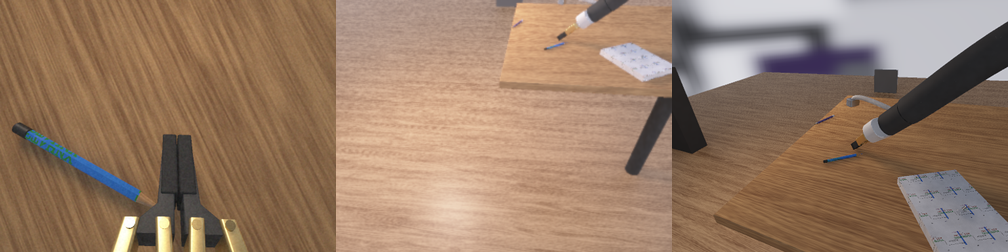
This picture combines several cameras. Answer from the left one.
1. Give the 3D distance separating the spot at (67, 107) and the pencil near (82, 164). Give it in inches.
About 1.8 inches.
2. How far back from the lens is the pencil near (82, 164) (inches)?
About 5.8 inches.
3. How far away does the spot at (188, 66) sit from the point where this was shot (inches)?
About 5.9 inches.
4. For this image, determine the depth of the spot at (110, 105). Give it in inches.
About 6.1 inches.
5. Judging from the image, how far is the spot at (296, 119) from the spot at (6, 35) (inches)?
About 9.0 inches.
6. Need to know if the spot at (6, 35) is further from the camera than the spot at (296, 119).
Yes.
